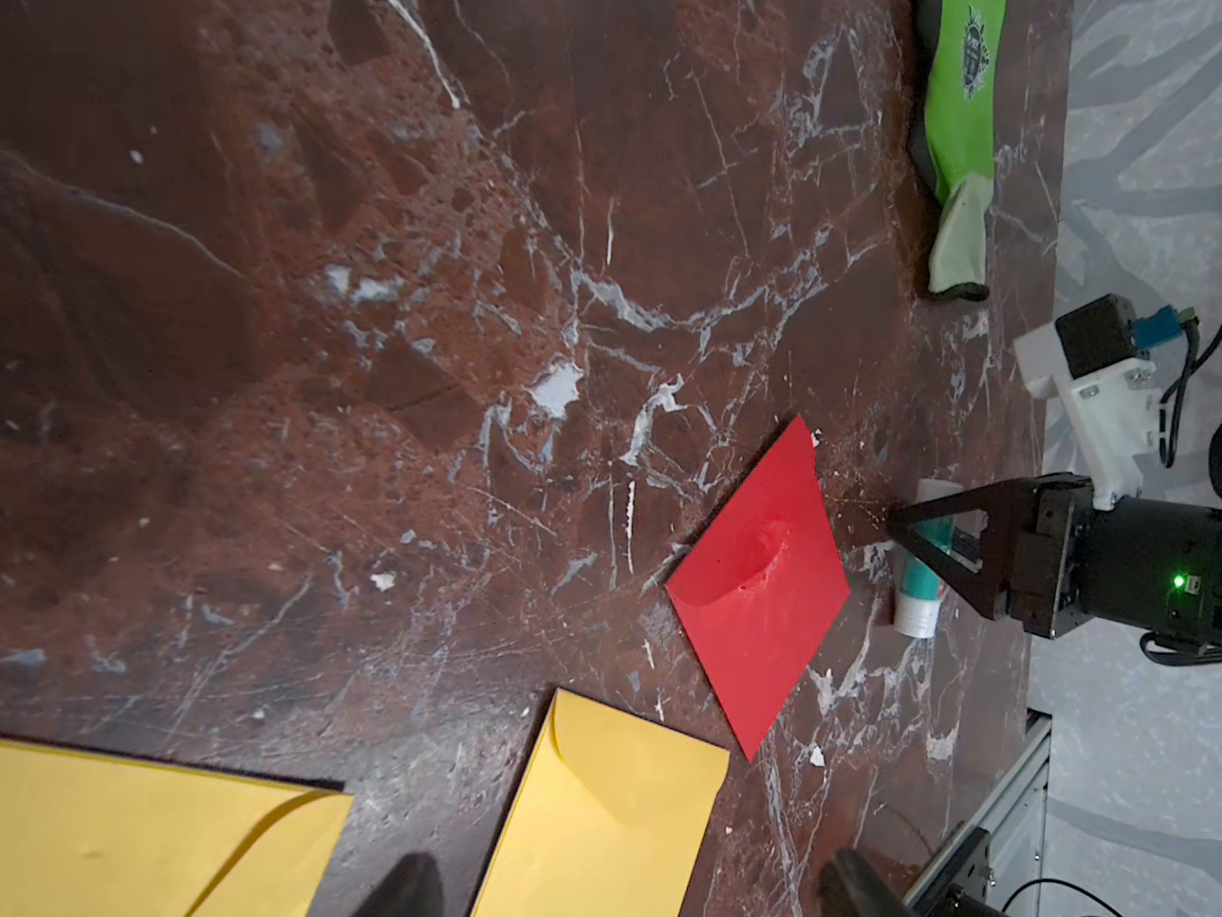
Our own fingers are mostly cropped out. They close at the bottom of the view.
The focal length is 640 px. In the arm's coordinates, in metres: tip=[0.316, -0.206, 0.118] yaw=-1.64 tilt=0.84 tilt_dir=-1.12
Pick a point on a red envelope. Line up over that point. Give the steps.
Red envelope: at (759, 587)
Spot straight below the gripper: (354, 699)
Gap right in the image: about 0.177 m
Gap up in the image: about 0.005 m
Image right, in the arm's axes = (cos(yaw), sin(yaw)) = (cos(-1.64), sin(-1.64)) = (-0.069, -0.998)
Image up, in the arm's axes = (-sin(yaw), cos(yaw)) = (0.998, -0.069)
Move = gap right * image right + gap up * image up = 0.177 * (-0.069, -0.998) + 0.005 * (0.998, -0.069) = (-0.007, -0.177) m
New position = tip + move = (0.316, -0.206) + (-0.007, -0.177) = (0.309, -0.383) m
Distance to move = sqrt((-0.007)^2 + (-0.177)^2) = 0.177 m
Lined up already (within 0.02 m)? 0.177 >= 0.02, so no
